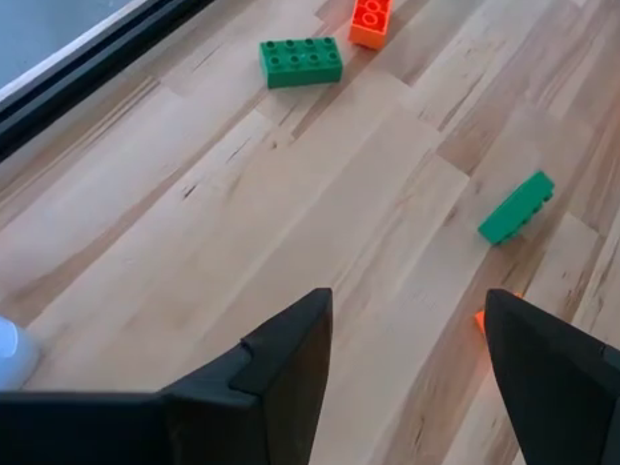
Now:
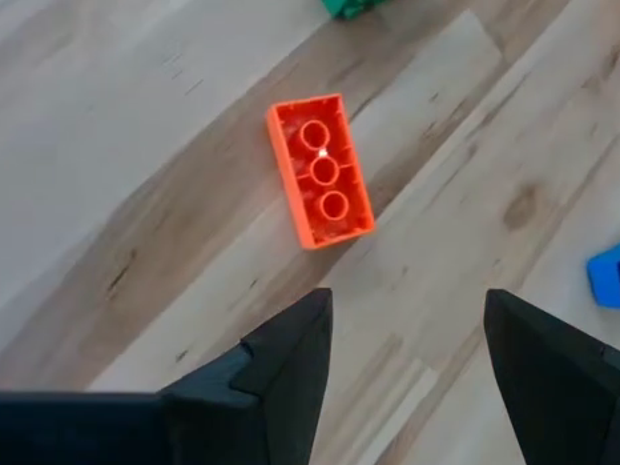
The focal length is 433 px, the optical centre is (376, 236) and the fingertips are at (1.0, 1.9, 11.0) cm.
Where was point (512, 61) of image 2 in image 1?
[606, 235]
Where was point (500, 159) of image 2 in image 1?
out of view
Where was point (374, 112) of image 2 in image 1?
[532, 294]
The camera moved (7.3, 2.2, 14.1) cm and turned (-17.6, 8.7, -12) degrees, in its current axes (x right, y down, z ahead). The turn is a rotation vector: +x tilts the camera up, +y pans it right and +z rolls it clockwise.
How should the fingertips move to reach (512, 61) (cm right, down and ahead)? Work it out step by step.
In image 1: (606, 235)
Lens distortion: small
Without the rotation = (606, 235) rotated by (17.6, -8.7, 12) degrees = (542, 144)
Shift in y = 144 - 61 = 83 px
Pixels from centre = 144 - 236 = -92 px
Depth = (focal length · move down - pixels from centre · move ahead) / shift = (433 · 2.2 - (-92) · 14.1) / 83 = (952.6 - (-1297.2)) / 83 = 2249.8 / 83 = 27.1 cm
Right of the camera = (x - centre x) · depth / focal length = (512 - 376) · 27.1 / 433 = 8.5 cm
Down from the camera = (y - centre y) · depth / focal length = (61 - 236) · 27.1 / 433 = -11.0 cm
From the fingertips = (right, down, depth) - fingertips = (8.5, -11.0, 27.1) - (1.0, 1.9, 11.0) = (7.5, -12.9, 16.1) cm
Between the fingers? no
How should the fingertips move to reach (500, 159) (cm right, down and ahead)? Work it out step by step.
In image 1: out of view, so can't triangulate
Depth by eye ≈ 26.2 cm
Right of the camera = (x - centre x) · depth / focal length = (500 - 376) · 26.2 / 433 = 7.5 cm
Down from the camera = (y - centre y) · depth / focal length = (159 - 236) · 26.2 / 433 = -4.7 cm
From the fingertips = (right, down, depth) - fingertips = (7.5, -4.7, 26.2) - (1.0, 1.9, 11.0) = (6.5, -6.6, 15.2) cm
Between the fingers? no
